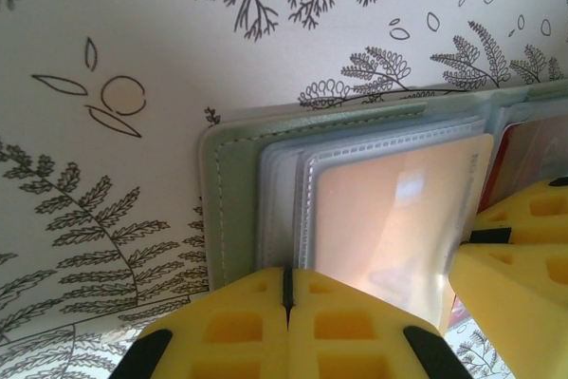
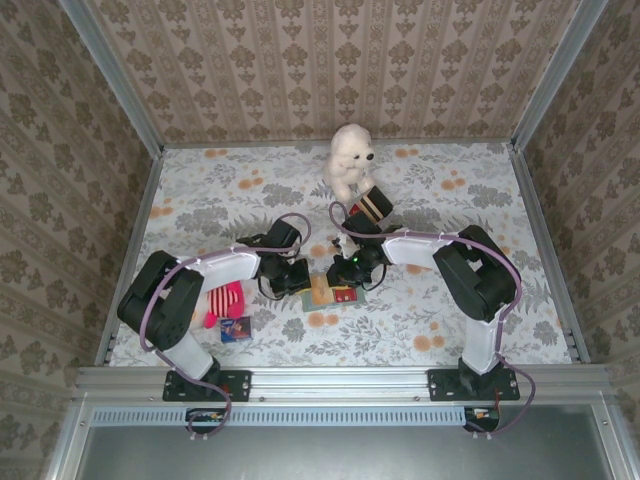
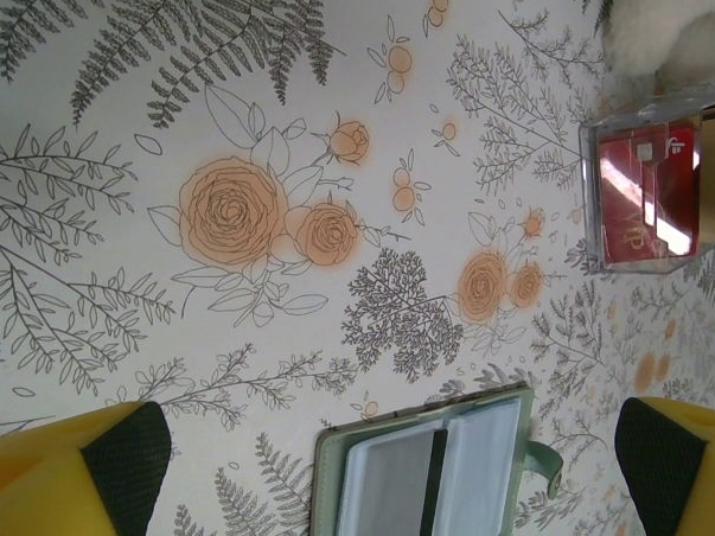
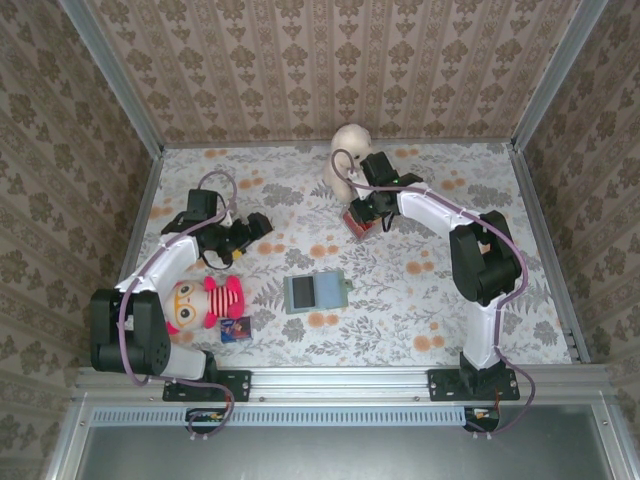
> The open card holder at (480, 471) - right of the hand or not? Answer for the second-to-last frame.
Yes
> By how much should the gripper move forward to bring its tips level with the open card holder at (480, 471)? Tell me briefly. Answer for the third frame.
Around 11.9 centimetres forward.
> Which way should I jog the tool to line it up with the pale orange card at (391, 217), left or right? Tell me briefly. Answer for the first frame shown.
Should be right.
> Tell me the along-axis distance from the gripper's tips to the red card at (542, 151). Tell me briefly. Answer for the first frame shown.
About 4.4 centimetres, forward only.
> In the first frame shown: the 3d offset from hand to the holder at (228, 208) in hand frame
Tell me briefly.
1.3 centimetres to the left, 2.4 centimetres up and 0.1 centimetres back, gripper frame.
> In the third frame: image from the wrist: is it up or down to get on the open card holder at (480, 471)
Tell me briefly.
Down, in the camera frame.
